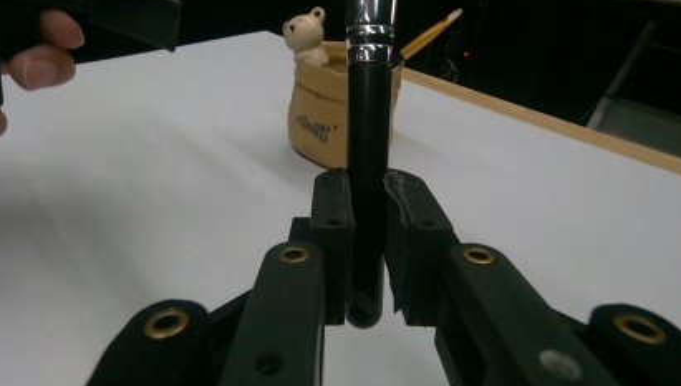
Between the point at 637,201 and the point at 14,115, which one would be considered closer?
the point at 637,201

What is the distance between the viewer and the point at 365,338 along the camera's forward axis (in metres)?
0.168

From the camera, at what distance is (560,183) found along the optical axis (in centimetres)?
28.8

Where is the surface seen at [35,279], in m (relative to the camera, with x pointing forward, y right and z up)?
(0.181, -0.155, -0.044)

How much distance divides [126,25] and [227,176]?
11.8cm

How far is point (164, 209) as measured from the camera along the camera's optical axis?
0.752 ft

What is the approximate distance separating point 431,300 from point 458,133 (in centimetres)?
29.3

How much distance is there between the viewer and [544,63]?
1414 mm

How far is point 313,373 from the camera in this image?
1.71 inches

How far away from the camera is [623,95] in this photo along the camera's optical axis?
1320 millimetres

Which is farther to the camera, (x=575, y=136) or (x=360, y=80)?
(x=575, y=136)

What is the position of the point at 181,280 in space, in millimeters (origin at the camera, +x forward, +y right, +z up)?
(186, -83, -46)

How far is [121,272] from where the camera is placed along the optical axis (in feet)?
0.614

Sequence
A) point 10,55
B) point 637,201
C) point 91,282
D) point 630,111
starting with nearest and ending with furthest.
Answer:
1. point 10,55
2. point 91,282
3. point 637,201
4. point 630,111

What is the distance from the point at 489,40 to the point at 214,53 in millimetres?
1520

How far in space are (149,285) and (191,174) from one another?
99 millimetres

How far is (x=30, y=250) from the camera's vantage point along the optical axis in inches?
7.64

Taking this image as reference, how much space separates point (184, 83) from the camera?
39.2 cm

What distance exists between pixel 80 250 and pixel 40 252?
2.0 cm

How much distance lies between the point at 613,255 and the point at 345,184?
0.728 ft

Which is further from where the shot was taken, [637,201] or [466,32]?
[466,32]

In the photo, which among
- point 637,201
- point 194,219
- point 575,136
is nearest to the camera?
point 194,219

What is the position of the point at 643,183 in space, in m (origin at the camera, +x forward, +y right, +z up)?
(0.296, 0.249, 0.008)
